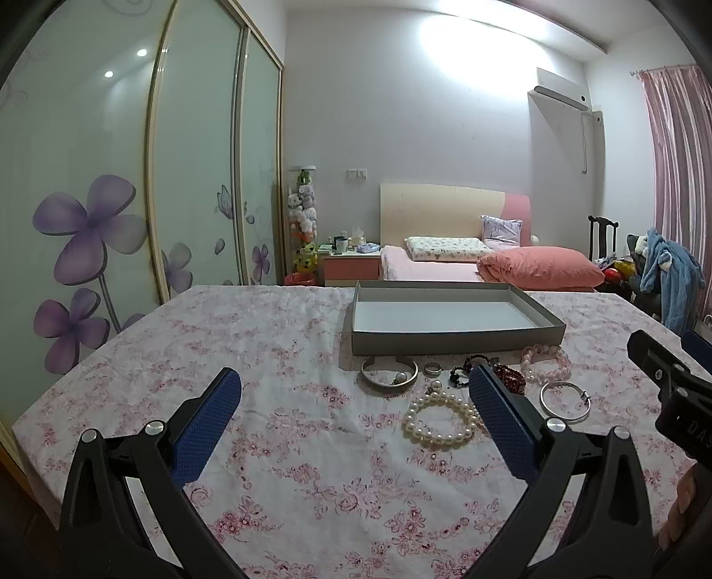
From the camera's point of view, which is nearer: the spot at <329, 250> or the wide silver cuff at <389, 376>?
The nearer one is the wide silver cuff at <389, 376>.

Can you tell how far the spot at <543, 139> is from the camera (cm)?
The camera is 200.8 cm from the spot at <543, 139>.

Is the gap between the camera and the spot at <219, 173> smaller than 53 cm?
No

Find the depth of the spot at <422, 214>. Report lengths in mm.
The depth is 2264 mm.

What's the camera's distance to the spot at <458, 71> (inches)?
Maybe 73.4 in.

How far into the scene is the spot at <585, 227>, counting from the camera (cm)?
I'd say 224.6 cm.

